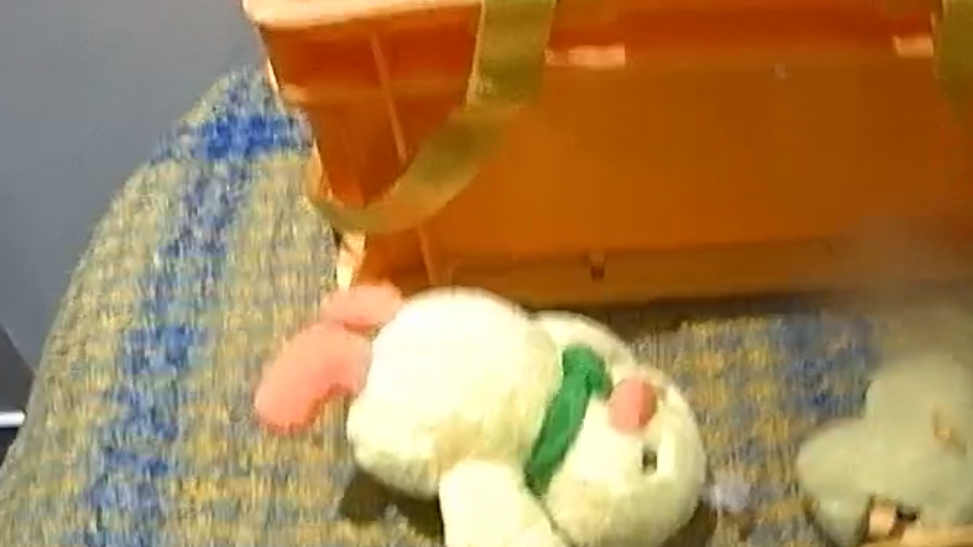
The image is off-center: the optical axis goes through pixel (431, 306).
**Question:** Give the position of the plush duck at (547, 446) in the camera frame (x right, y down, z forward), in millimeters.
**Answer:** (34, 39, 259)

